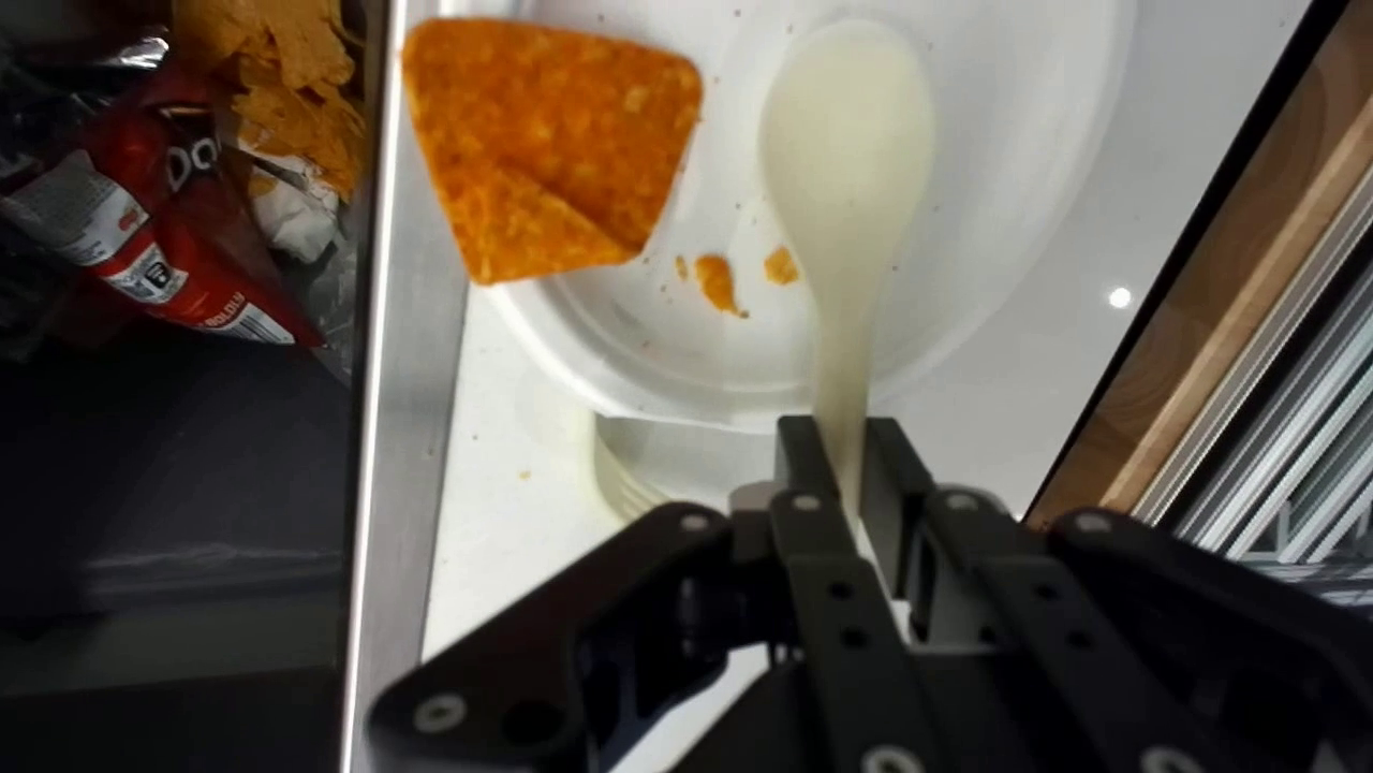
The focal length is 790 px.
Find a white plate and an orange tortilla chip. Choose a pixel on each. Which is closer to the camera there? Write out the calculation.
White plate: at (998, 280), depth ≈ 21.1 cm
Orange tortilla chip: at (558, 141), depth ≈ 14.2 cm
Compare the depths: 14.2 < 21.1
Answer: orange tortilla chip
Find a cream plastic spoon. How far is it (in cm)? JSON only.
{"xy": [847, 183], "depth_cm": 16.8}
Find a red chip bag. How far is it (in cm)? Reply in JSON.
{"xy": [205, 216], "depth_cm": 39.0}
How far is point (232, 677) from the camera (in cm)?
28.4
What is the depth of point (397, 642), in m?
0.207
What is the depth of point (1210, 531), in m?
0.358
